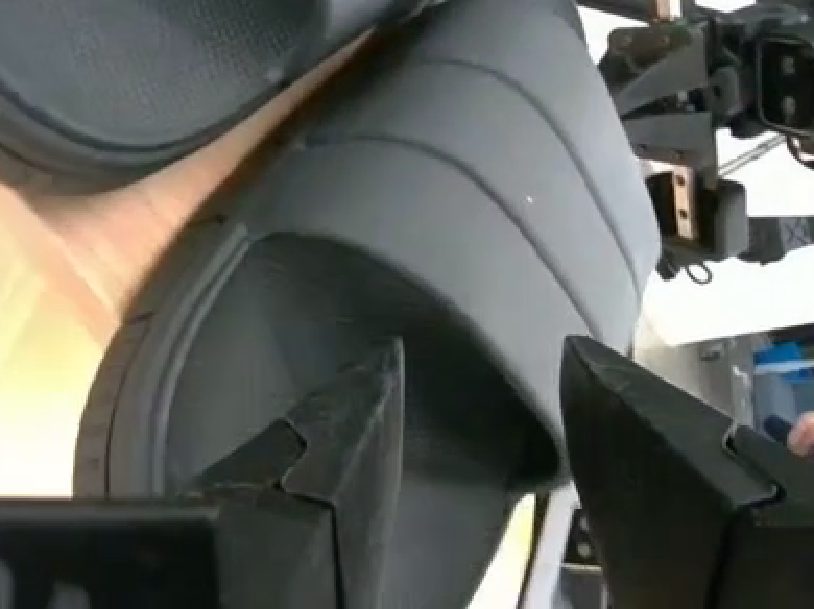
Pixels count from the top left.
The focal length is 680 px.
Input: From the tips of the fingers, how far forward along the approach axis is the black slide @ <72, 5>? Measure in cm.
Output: 0.6 centimetres
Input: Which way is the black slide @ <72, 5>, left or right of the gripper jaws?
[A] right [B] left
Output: B
